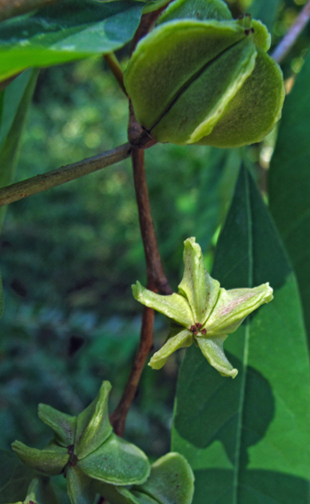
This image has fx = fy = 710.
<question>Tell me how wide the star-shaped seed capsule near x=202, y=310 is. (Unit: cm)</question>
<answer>3.7 centimeters</answer>
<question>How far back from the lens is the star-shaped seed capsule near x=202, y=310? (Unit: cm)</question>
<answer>19.0 centimeters</answer>
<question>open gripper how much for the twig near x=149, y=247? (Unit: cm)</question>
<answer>0.3 centimeters</answer>
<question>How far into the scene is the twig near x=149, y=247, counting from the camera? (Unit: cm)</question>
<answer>21.5 centimeters</answer>
